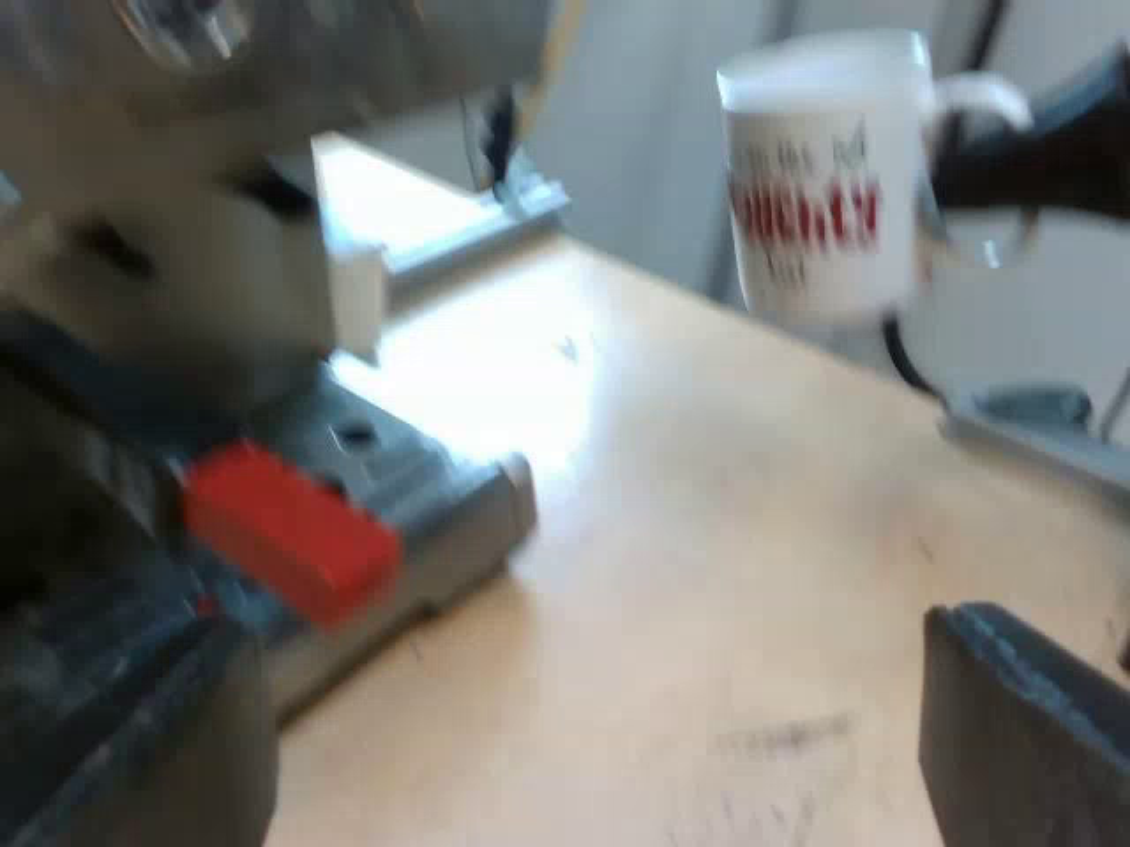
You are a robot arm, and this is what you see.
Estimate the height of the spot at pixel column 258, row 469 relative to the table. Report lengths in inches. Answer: 7.4 inches
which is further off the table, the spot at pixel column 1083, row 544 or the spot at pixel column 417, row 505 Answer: the spot at pixel column 417, row 505
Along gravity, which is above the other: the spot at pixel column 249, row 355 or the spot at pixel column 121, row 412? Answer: the spot at pixel column 121, row 412
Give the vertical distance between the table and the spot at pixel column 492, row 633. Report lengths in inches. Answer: 0.0 inches
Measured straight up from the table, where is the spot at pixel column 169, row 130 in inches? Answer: 9.3 inches
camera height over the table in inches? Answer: 13.3 inches
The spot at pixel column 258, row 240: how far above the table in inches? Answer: 5.1 inches
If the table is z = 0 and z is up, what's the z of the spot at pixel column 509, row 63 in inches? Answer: 9.1 inches
